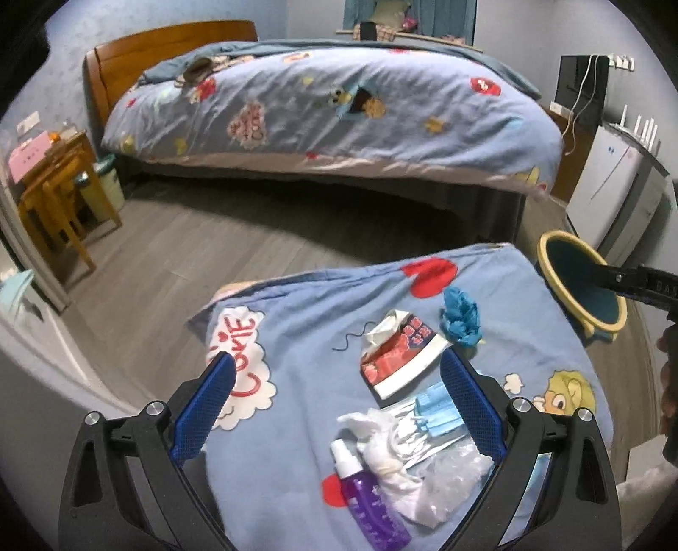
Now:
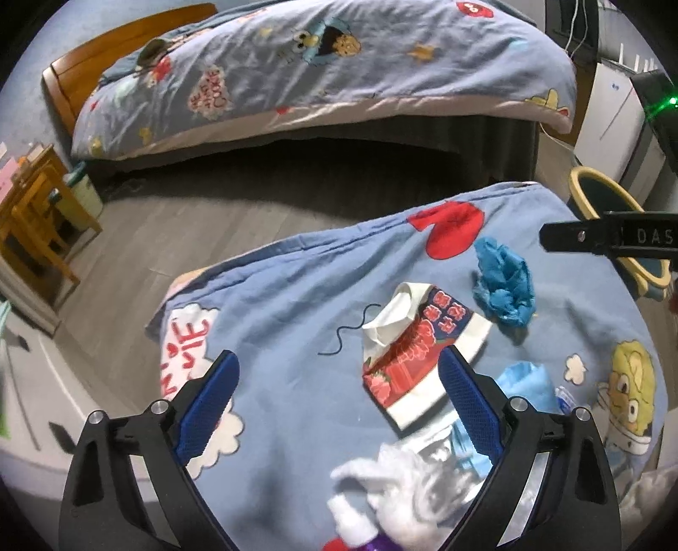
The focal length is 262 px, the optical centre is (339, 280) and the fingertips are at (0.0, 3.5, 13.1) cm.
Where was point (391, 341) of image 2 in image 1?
[380, 343]
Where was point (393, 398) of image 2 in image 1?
[379, 380]
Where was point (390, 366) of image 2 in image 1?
[378, 359]
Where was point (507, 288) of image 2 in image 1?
[462, 321]
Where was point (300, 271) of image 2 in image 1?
[325, 294]
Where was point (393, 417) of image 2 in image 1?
[377, 392]
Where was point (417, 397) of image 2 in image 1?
[394, 380]
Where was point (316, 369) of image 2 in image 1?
[330, 358]
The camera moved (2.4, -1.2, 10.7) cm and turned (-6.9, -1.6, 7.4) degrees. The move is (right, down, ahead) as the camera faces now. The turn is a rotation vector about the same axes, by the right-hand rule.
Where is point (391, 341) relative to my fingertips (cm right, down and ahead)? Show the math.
Same point in image 1: (380, 343)
Lens distortion: small
Corrected for the turn = (380, 343) rotated by (6.9, 1.6, -7.4) degrees = (392, 305)
Disparity in y = 305 − 341 = -36 px
Pixels from centre = 305 − 280 = 25 px
Depth = (focal length × move down − pixels from centre × move ahead) / disparity = (262 × (-1.2) − 25 × 10.7) / (-36) = (-314.4 − 267.5) / (-36) = -581.9 / (-36) = 16.2 cm
Right of the camera ≈ 3.3 cm
Down from the camera ≈ 3.9 cm
Offset = (right, down, depth) − fingertips = (3.3, 3.9, 16.2) − (0.0, 3.5, 13.1) = (3.3, 0.4, 3.1) cm
Between the fingers? no
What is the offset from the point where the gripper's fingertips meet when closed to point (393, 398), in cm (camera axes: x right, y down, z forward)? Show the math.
Same point in image 1: (379, 380)
Lens distortion: small
Corrected for the turn = (379, 380) rotated by (6.9, 1.6, -7.4) degrees = (395, 340)
Disparity in y = 340 − 398 = -58 px
Pixels from centre = 340 − 280 = 60 px
Depth = (focal length × move down − pixels from centre × move ahead) / disparity = (262 × (-1.2) − 60 × 10.7) / (-58) = (-314.4 − 642) / (-58) = -956.4 / (-58) = 16.5 cm
Right of the camera ≈ 3.8 cm
Down from the camera ≈ 8.1 cm
Offset = (right, down, depth) − fingertips = (3.8, 8.1, 16.5) − (0.0, 3.5, 13.1) = (3.8, 4.6, 3.4) cm
Between the fingers? no
